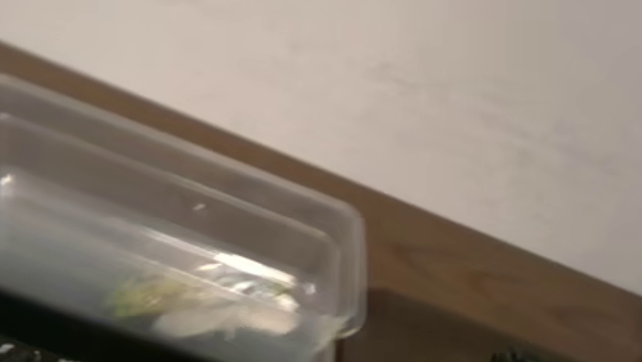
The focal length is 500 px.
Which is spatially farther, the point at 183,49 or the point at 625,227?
the point at 625,227

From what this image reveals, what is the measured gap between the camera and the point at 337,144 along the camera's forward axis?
2.004 feet

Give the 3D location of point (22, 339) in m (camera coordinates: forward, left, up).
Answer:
(0.302, 0.196, -0.104)

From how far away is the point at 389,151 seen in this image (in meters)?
0.609

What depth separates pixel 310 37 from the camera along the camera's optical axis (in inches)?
21.51

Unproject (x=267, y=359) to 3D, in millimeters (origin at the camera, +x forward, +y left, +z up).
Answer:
(340, 38, -125)

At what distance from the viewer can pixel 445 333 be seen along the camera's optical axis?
0.478 m

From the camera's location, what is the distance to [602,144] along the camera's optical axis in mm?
585

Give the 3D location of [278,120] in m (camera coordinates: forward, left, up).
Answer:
(0.600, 0.053, 0.072)

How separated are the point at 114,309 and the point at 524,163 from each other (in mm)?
483

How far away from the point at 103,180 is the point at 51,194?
5.1cm

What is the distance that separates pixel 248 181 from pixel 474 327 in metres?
0.272

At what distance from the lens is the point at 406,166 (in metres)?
0.618

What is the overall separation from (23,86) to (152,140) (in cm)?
10.7

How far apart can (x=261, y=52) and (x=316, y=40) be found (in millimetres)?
63

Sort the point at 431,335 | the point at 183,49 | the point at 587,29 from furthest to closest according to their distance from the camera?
1. the point at 183,49
2. the point at 587,29
3. the point at 431,335

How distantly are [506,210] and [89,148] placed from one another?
489 mm

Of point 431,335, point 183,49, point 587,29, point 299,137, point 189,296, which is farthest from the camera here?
point 299,137

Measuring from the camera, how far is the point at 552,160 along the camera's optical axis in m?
0.599

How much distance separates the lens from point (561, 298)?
2.010 ft

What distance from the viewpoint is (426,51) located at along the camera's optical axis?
546 millimetres

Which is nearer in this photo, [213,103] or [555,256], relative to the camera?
[213,103]

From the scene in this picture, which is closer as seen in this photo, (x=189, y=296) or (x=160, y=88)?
(x=189, y=296)
